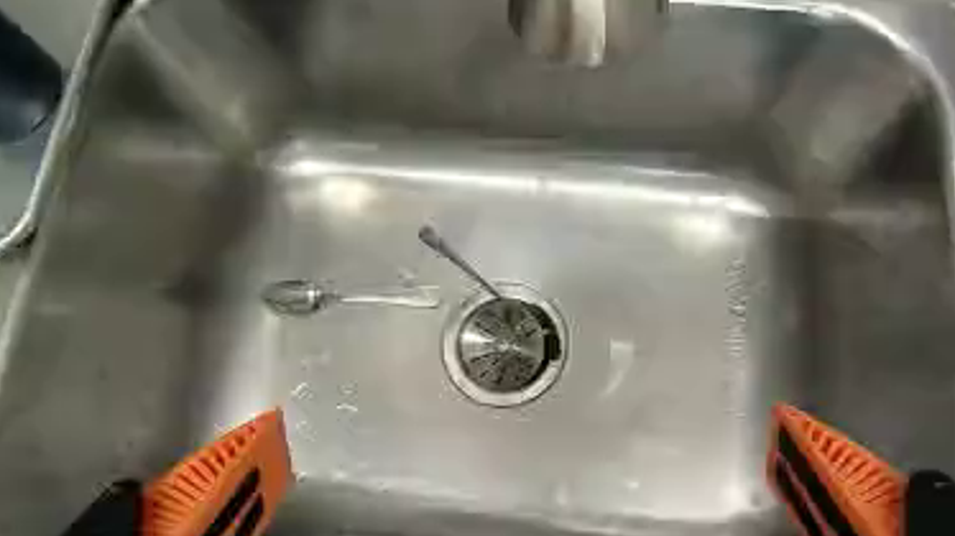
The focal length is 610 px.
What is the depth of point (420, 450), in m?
0.516
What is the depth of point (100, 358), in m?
0.379
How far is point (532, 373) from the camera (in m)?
0.530
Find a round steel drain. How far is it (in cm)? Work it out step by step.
Pixel: (504, 345)
Edge pixels: (461, 389), (546, 305)
Size in pixels = √((546 - 461)² + (389 - 305)²) = 120 px
Actual size ≈ 10.5 cm
Depth = focal length · actual size / size in pixels = 610 · 10.5 / 120 = 53.4 cm
